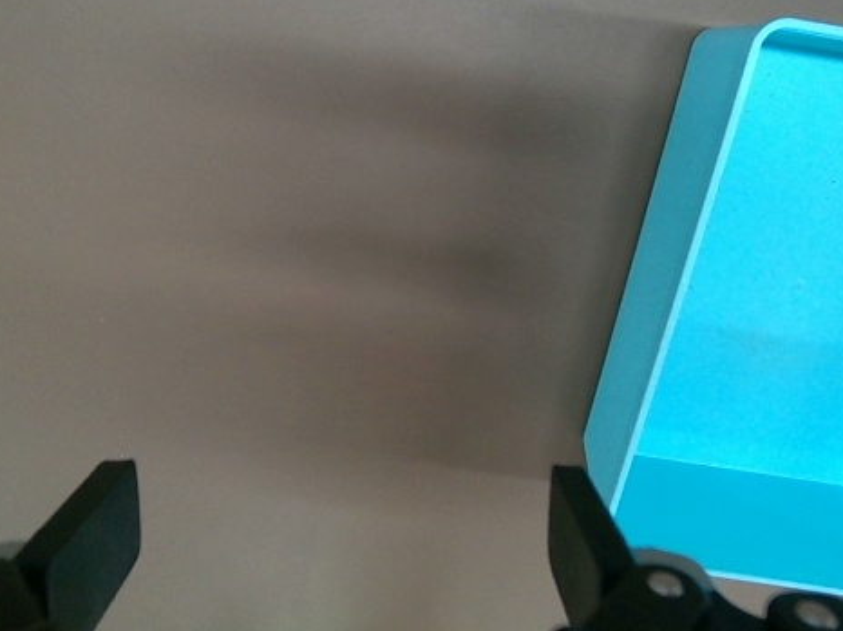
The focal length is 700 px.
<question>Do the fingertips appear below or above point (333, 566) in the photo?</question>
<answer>Above</answer>
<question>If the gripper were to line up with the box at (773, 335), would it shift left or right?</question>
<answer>Right</answer>
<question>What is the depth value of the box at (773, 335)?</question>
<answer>47.3 cm</answer>
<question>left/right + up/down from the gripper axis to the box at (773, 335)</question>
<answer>27.0 cm right / 4.8 cm down</answer>
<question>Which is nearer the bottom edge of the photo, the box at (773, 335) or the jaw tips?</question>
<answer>The jaw tips</answer>
